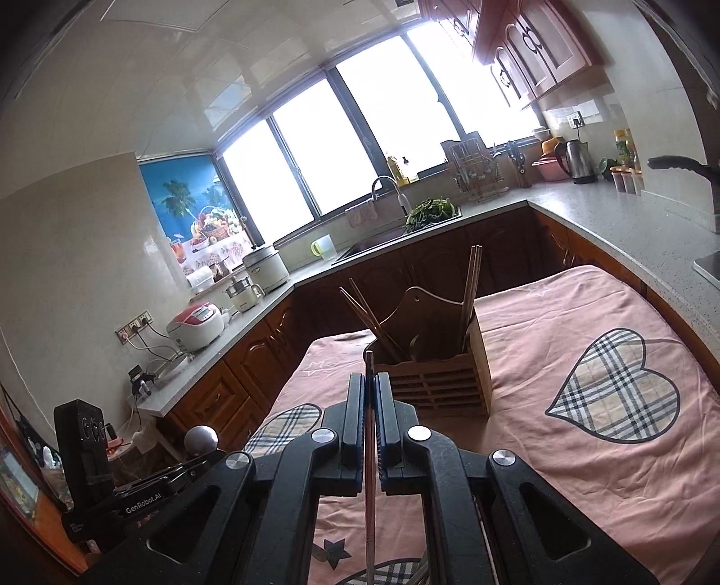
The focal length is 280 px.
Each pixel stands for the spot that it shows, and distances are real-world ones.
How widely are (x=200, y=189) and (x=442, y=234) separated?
6.762 feet

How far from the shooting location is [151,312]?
129.9 centimetres

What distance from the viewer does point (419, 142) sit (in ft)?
5.783

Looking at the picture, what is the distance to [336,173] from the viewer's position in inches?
81.10

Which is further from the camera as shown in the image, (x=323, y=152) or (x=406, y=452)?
(x=323, y=152)

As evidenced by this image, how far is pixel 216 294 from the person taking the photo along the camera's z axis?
1762 millimetres

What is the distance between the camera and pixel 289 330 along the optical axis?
1588 mm

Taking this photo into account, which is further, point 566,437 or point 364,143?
point 364,143

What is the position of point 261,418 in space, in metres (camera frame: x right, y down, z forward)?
(-0.517, 0.542, 1.233)

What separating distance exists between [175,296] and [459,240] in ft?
5.656

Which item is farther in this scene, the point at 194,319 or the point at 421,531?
the point at 194,319

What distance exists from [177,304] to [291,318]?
77.8 centimetres

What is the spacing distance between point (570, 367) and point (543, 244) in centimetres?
99.5

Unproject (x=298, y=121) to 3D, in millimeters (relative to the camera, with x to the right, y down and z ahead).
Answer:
(-573, -1582, 1906)

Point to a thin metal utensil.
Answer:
[369, 450]

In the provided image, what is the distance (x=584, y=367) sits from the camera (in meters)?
0.302

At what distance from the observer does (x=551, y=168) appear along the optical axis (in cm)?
119.1

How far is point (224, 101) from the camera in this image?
1.460m
